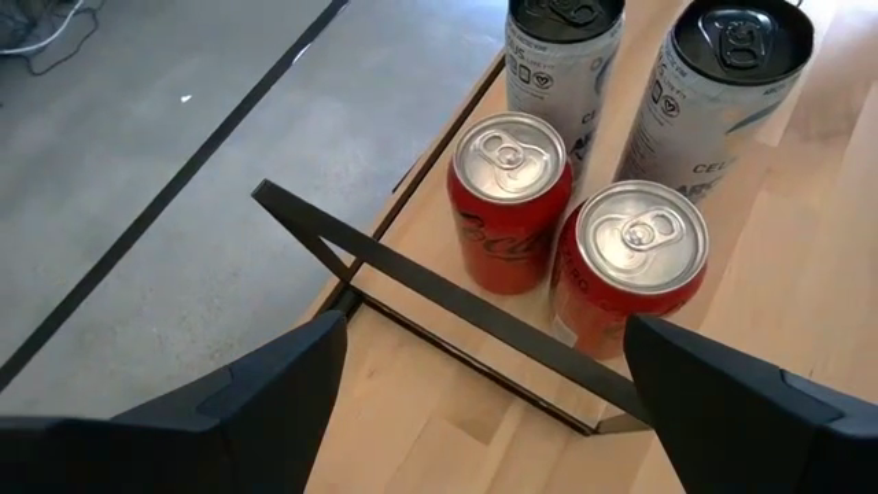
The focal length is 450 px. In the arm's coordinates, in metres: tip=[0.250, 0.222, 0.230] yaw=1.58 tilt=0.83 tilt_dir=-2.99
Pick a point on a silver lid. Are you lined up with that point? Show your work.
Silver lid: pixel (511, 158)
Going straight down, the gripper lands at: (509, 426)
Error right in the picture ≈ 0.013 m
Error up in the picture ≈ 0.107 m
Picture right, in the arm's axes = (cos(yaw), sin(yaw)) = (cos(1.58), sin(1.58)) = (-0.009, 1.000)
Picture up, in the arm's axes = (-sin(yaw), cos(yaw)) = (-1.000, -0.009)
Move = error right * picture right + error up * picture up = 0.013 * (-0.009, 1.000) + 0.107 * (-1.000, -0.009) = (-0.107, 0.012) m
Target = tip + move = (0.250, 0.222) + (-0.107, 0.012) = (0.143, 0.234) m
Length of the move = sqrt((-0.107)^2 + 0.012^2) = 0.108 m
Lined up (within 0.02 m)? 0.108 >= 0.02, so no
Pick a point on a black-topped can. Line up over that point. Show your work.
Black-topped can: pixel (738, 41)
Going straight down, the gripper lands at: (509, 426)
Error right in the picture ≈ 0.111 m
Error up in the picture ≈ 0.130 m
Picture right, in the arm's axes = (cos(yaw), sin(yaw)) = (cos(1.58), sin(1.58)) = (-0.009, 1.000)
Picture up, in the arm's axes = (-sin(yaw), cos(yaw)) = (-1.000, -0.009)
Move = error right * picture right + error up * picture up = 0.111 * (-0.009, 1.000) + 0.130 * (-1.000, -0.009) = (-0.131, 0.110) m
Target = tip + move = (0.250, 0.222) + (-0.131, 0.110) = (0.119, 0.332) m
Length of the move = sqrt((-0.131)^2 + 0.110^2) = 0.171 m
Lined up before moving (within 0.02 m)? 0.171 >= 0.02, so no
